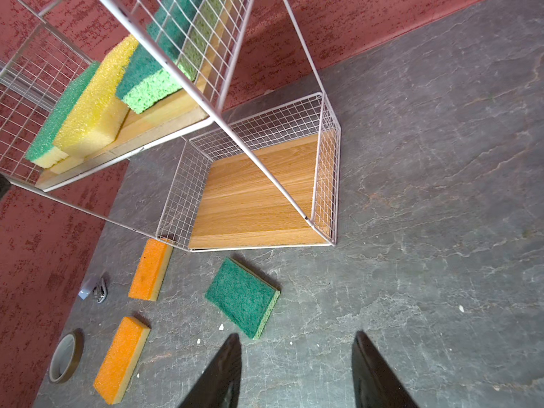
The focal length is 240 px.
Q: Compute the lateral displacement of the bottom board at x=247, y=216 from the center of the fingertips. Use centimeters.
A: 7.5 centimetres to the left
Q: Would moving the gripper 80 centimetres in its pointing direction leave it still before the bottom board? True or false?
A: false
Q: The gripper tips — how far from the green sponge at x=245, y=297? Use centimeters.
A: about 28.2 centimetres
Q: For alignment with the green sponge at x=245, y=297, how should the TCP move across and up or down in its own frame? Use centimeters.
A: 6.7 centimetres to the left; 18.2 centimetres down
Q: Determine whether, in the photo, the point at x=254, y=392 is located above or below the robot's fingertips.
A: below
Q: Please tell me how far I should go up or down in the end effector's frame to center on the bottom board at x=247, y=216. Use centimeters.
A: 11.6 centimetres down
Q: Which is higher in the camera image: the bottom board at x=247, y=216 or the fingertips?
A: the bottom board at x=247, y=216
